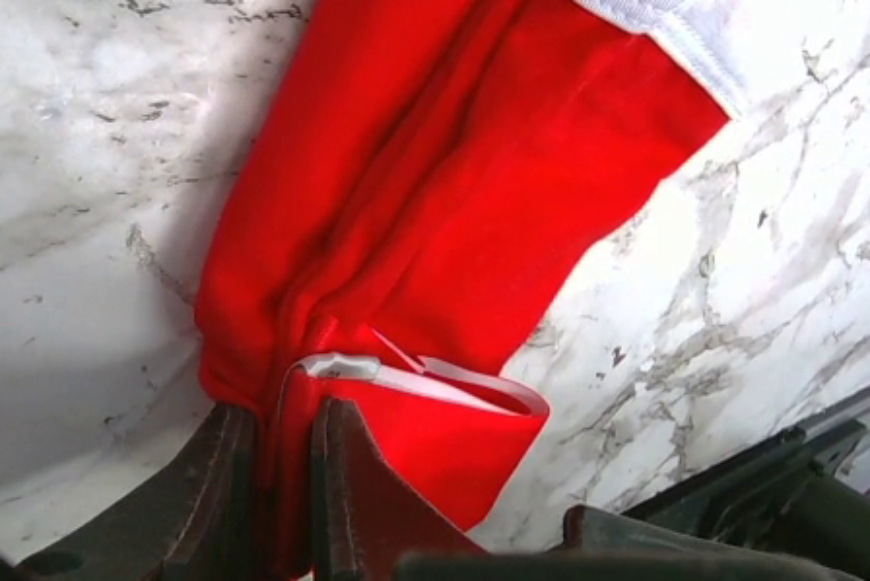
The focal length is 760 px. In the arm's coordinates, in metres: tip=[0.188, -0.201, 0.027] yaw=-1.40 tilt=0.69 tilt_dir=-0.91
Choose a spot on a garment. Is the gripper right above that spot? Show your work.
Garment: at (538, 28)
Going straight down, the gripper lands at: (244, 375)
Gap right in the picture ≈ 0.054 m
Gap up in the picture ≈ 0.067 m
Picture right, in the arm's axes = (cos(yaw), sin(yaw)) = (cos(-1.40), sin(-1.40)) = (0.170, -0.985)
Picture up, in the arm's axes = (-sin(yaw), cos(yaw)) = (0.985, 0.170)
Move = gap right × picture right + gap up × picture up = 0.054 × (0.170, -0.985) + 0.067 × (0.985, 0.170) = (0.075, -0.042) m
Goal = tip + move = (0.188, -0.201) + (0.075, -0.042) = (0.263, -0.243) m
Distance to move = √(0.075² + (-0.042)²) = 0.086 m
Lined up (within 0.02 m)? 0.086 ≥ 0.02, so no
